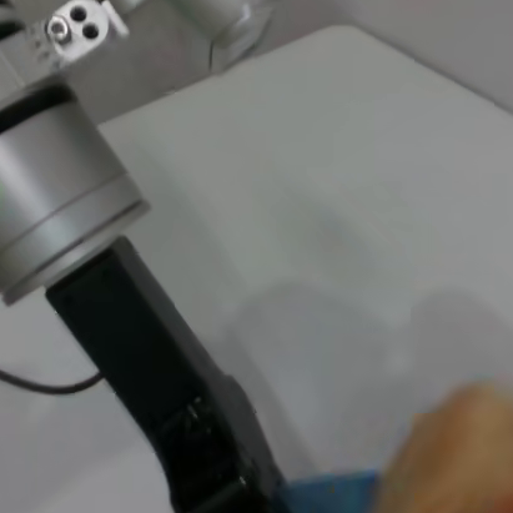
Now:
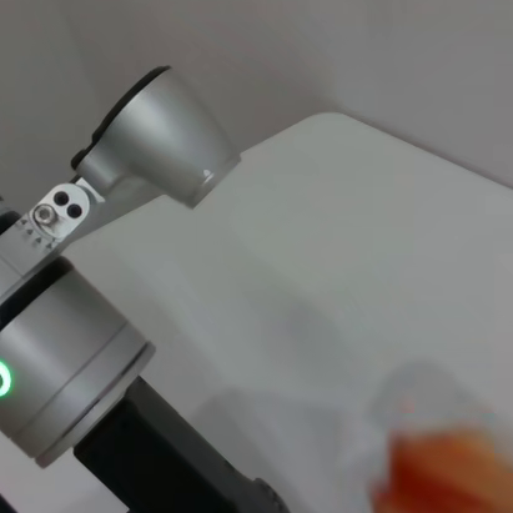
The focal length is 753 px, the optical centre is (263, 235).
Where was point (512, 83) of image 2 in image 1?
out of view
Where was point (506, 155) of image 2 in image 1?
[511, 80]
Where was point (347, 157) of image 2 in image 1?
[356, 73]
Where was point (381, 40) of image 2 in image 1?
out of view
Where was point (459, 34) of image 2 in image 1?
out of view
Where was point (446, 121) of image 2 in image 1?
[457, 42]
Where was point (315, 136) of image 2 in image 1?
[326, 49]
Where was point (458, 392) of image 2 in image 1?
[435, 299]
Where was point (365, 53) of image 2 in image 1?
out of view
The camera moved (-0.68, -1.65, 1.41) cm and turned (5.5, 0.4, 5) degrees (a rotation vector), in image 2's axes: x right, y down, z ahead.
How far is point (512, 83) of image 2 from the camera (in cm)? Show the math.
Same point in image 1: out of view, so can't triangulate
Estimated depth ≈ 50.5 cm
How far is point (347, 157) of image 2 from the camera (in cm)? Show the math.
Same point in image 1: (356, 73)
Lens distortion: small
Corrected for the turn = (356, 73) rotated by (-5.5, -0.4, -5) degrees = (338, 140)
Parallax in y = 140 − 157 = -17 px
Pixels from centre = 140 − 235 = -95 px
Depth = (focal length × move down − pixels from centre × move ahead) ÷ parallax = (753 × (-1.65) − (-95) × 1.41) ÷ (-17) = (-1242.45 − (-133.95)) ÷ (-17) = -1108.5 ÷ (-17) = 65.2 cm
